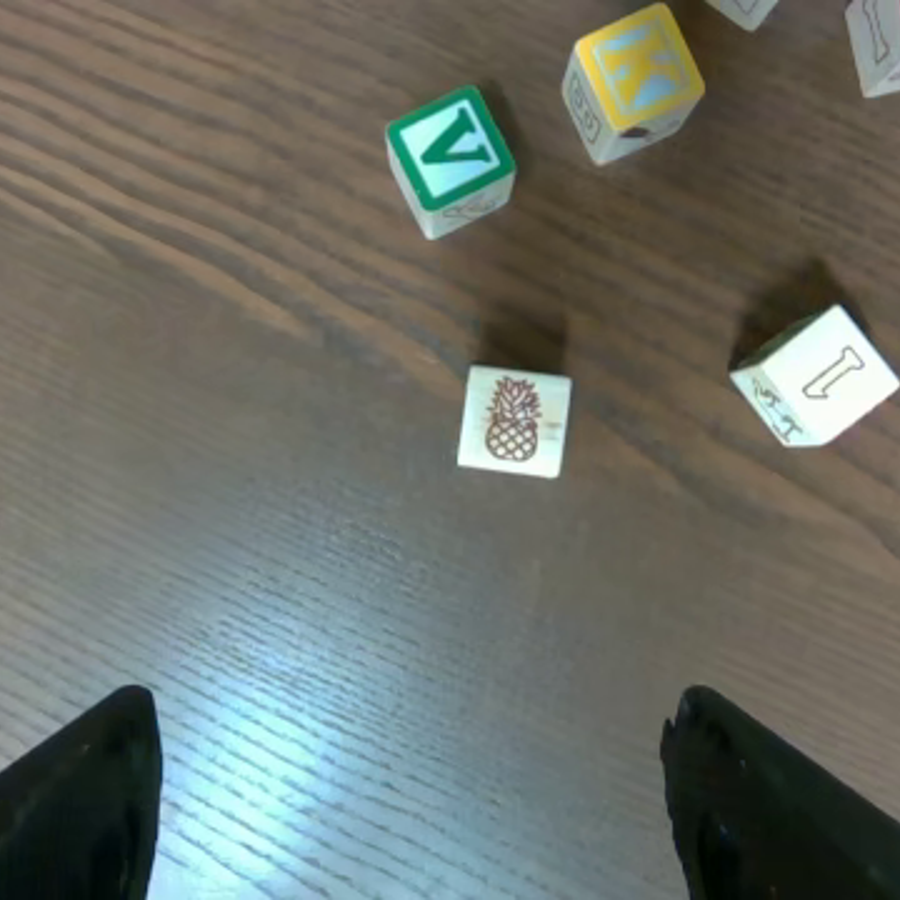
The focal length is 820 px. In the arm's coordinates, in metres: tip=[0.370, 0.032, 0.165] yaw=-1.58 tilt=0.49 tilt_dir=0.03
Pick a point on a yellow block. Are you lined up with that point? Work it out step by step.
Yellow block: pixel (641, 71)
Going straight down, the gripper lands at: (413, 573)
Offset right in the image ≈ 0.067 m
Offset up in the image ≈ 0.151 m
Image right, in the arm's axes = (cos(yaw), sin(yaw)) = (cos(-1.58), sin(-1.58)) = (-0.009, -1.000)
Image up, in the arm's axes = (-sin(yaw), cos(yaw)) = (1.000, -0.009)
Move = offset right × image right + offset up × image up = 0.067 × (-0.009, -1.000) + 0.151 × (1.000, -0.009) = (0.150, -0.068) m
New position = tip + move = (0.370, 0.032) + (0.150, -0.068) = (0.520, -0.036) m
Distance to move = √(0.150² + (-0.068)²) = 0.165 m
Lined up (within 0.02 m)? 0.165 ≥ 0.02, so no
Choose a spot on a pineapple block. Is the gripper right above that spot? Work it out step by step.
Pineapple block: pixel (513, 416)
Going straight down, the gripper lands at: (413, 573)
Offset right in the image ≈ 0.030 m
Offset up in the image ≈ 0.049 m
Image right, in the arm's axes = (cos(yaw), sin(yaw)) = (cos(-1.58), sin(-1.58)) = (-0.009, -1.000)
Image up, in the arm's axes = (-sin(yaw), cos(yaw)) = (1.000, -0.009)
Move = offset right × image right + offset up × image up = 0.030 × (-0.009, -1.000) + 0.049 × (1.000, -0.009) = (0.049, -0.030) m
New position = tip + move = (0.370, 0.032) + (0.049, -0.030) = (0.419, 0.002) m
Distance to move = √(0.049² + (-0.030)²) = 0.057 m
Lined up (within 0.02 m)? 0.057 ≥ 0.02, so no
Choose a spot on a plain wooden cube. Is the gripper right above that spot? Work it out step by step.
Plain wooden cube: pixel (813, 378)
Going straight down, the gripper lands at: (413, 573)
Offset right in the image ≈ 0.115 m
Offset up in the image ≈ 0.061 m
Image right, in the arm's axes = (cos(yaw), sin(yaw)) = (cos(-1.58), sin(-1.58)) = (-0.009, -1.000)
Image up, in the arm's axes = (-sin(yaw), cos(yaw)) = (1.000, -0.009)
Move = offset right × image right + offset up × image up = 0.115 × (-0.009, -1.000) + 0.061 × (1.000, -0.009) = (0.060, -0.116) m
New position = tip + move = (0.370, 0.032) + (0.060, -0.116) = (0.430, -0.084) m
Distance to move = √(0.060² + (-0.116)²) = 0.131 m
Lined up (within 0.02 m)? 0.131 ≥ 0.02, so no
